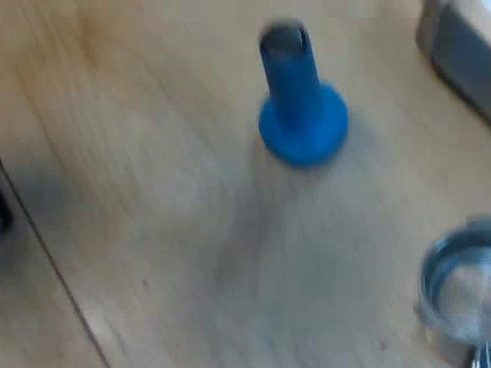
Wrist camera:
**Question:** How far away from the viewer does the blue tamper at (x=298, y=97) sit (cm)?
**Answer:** 36.3 cm

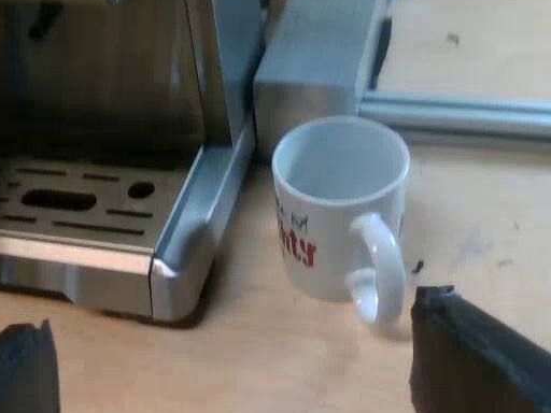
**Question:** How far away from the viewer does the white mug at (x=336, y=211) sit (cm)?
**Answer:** 37.2 cm

